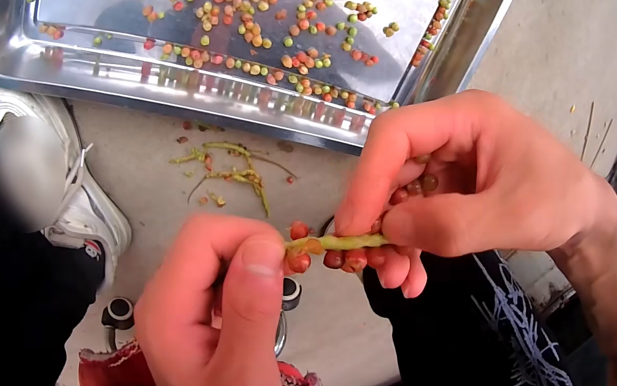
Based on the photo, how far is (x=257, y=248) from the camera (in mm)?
108

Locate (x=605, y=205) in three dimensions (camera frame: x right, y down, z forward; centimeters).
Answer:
(14.2, 1.0, 10.3)

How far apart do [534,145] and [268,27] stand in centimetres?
24.5

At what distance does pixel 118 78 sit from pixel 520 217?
330 millimetres

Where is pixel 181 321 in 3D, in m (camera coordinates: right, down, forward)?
(-0.044, 0.045, 0.099)

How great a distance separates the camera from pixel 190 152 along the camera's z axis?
1.076ft

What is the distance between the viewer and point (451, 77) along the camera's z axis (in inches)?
12.53

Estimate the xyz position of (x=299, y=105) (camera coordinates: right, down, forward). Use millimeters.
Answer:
(-10, -91, 326)

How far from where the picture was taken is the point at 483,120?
106 millimetres

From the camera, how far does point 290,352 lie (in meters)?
0.798

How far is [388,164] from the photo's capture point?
0.110m

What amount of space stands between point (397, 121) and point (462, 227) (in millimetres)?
44

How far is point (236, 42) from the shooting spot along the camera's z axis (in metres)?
0.264

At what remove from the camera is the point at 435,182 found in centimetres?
13.2

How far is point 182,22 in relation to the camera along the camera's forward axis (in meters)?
0.236
